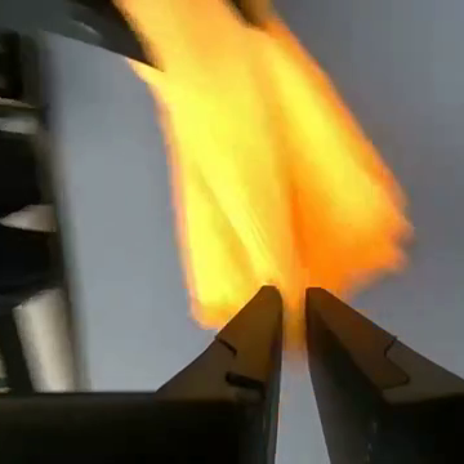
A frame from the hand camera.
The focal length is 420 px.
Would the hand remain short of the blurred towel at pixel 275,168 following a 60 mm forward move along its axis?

no

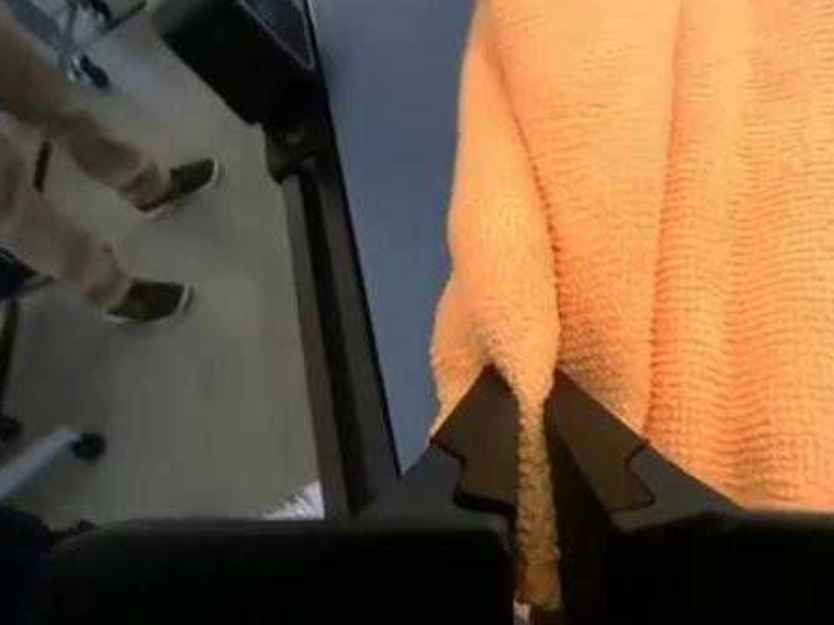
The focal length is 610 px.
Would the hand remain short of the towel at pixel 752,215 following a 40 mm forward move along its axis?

no

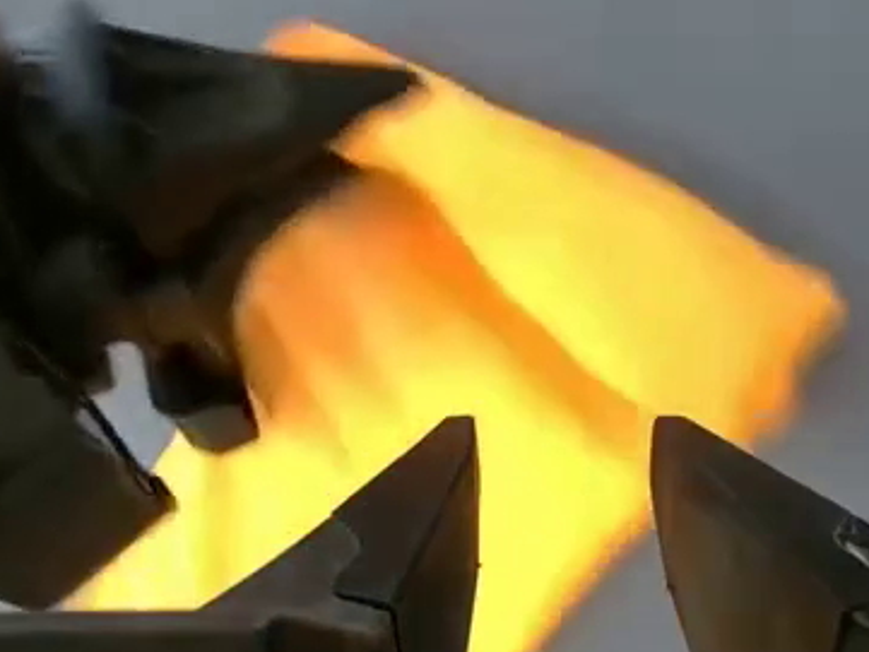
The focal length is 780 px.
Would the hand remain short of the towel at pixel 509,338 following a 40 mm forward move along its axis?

yes

